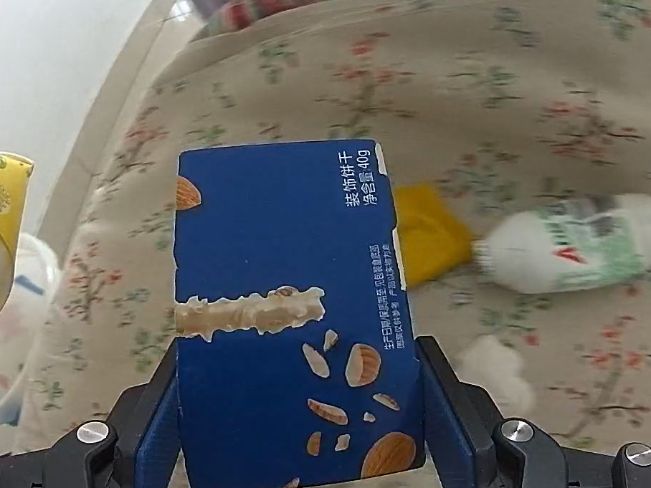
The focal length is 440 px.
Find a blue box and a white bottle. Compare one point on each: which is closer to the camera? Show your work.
Blue box: pixel (296, 311), depth ≈ 10.5 cm
White bottle: pixel (579, 250), depth ≈ 18.9 cm
Comparison: 10.5 < 18.9
Answer: blue box
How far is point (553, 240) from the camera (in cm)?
19.2
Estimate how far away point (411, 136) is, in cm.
24.5
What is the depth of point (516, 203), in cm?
23.6
